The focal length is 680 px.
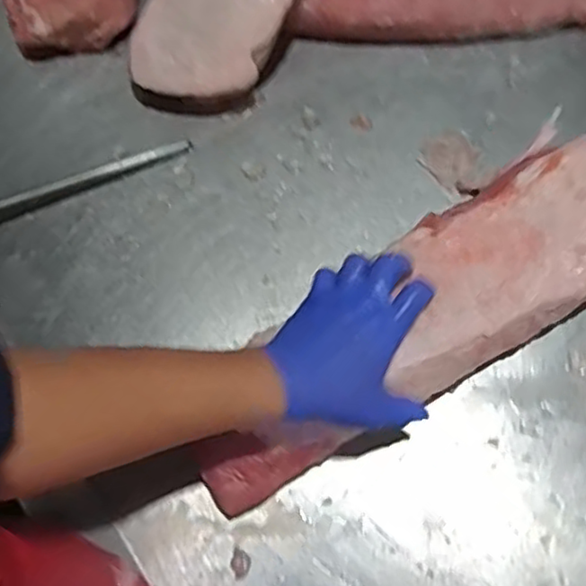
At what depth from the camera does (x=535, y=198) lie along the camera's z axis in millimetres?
580

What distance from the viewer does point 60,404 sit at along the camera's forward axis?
39.0cm

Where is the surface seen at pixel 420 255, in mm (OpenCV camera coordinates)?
(108, -31, 571)

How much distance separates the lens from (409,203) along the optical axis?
672mm

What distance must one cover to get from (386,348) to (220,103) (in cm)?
34.1

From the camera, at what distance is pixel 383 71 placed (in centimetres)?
71.6

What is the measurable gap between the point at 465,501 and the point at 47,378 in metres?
0.361

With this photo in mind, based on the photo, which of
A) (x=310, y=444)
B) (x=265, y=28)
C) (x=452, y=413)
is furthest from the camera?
(x=265, y=28)

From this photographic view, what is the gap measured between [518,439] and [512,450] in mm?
11

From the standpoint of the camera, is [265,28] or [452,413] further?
[265,28]

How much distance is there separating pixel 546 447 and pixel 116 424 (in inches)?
14.78

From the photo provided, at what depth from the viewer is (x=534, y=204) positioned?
1.898 feet

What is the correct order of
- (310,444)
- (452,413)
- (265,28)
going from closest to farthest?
(310,444) < (452,413) < (265,28)

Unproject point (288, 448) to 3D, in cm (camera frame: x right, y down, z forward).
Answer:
(-0.3, 12.4, 53.6)

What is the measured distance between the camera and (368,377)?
1.644 feet

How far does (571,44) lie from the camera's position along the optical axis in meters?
0.706

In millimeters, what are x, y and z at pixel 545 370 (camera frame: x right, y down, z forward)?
(231, 71, 601)

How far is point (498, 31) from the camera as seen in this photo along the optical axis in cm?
70.9

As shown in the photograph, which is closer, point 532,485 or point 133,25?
point 532,485

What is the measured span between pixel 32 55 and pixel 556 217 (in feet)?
1.760

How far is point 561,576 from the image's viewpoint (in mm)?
542

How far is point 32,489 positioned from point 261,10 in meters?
0.462

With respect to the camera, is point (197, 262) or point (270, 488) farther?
point (197, 262)
